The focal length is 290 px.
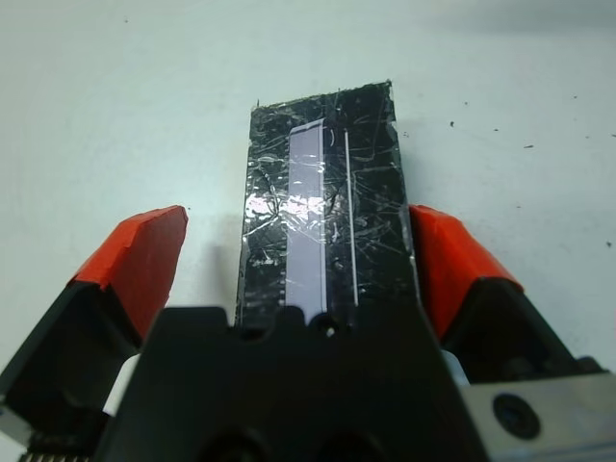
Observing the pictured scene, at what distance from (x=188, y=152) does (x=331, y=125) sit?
0.300 feet

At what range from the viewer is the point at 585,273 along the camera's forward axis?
106 millimetres

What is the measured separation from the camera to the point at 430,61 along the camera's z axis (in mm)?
147

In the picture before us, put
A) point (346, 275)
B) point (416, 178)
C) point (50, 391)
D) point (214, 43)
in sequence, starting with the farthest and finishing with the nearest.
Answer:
point (214, 43) > point (416, 178) > point (346, 275) > point (50, 391)

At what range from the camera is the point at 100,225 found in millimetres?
166

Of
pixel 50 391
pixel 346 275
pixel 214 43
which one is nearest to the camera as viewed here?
pixel 50 391

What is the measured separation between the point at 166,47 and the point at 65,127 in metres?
0.088

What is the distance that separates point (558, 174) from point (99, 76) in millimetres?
278

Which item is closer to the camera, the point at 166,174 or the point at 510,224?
the point at 510,224

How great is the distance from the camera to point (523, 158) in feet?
0.403

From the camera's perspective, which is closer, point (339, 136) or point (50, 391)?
point (50, 391)

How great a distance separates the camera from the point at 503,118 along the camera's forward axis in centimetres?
12.9

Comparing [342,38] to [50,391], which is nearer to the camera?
[50,391]

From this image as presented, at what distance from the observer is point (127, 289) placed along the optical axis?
90mm

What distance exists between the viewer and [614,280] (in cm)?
10.3

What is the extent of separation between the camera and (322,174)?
111 millimetres

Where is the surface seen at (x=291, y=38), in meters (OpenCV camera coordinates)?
(0.001, -0.123, 0.174)

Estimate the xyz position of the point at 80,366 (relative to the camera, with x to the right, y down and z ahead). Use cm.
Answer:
(-5.5, 3.3, 7.6)

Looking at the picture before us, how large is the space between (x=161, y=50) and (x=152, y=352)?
0.718 ft

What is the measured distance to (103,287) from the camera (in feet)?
0.265

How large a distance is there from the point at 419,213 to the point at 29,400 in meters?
0.119

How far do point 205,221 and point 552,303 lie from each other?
0.502 feet

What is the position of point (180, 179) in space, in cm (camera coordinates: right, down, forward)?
(-6.2, -3.5, 16.3)
